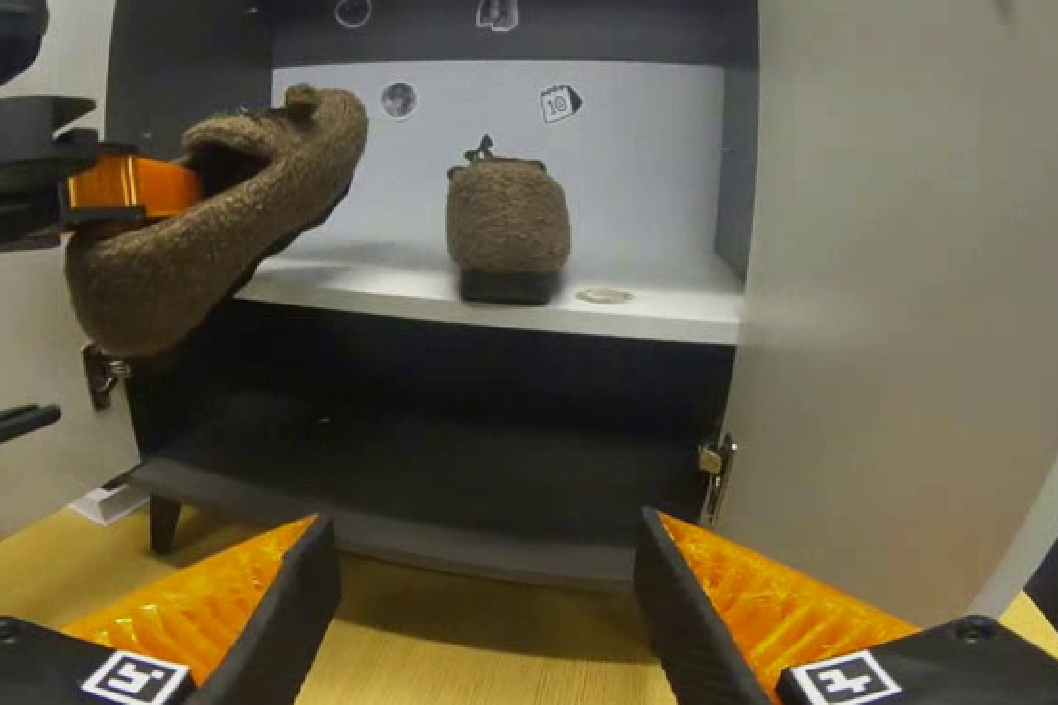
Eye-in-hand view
The real-world width of the brown woolly shoe near (509, 223) is close to 67 millimeters.
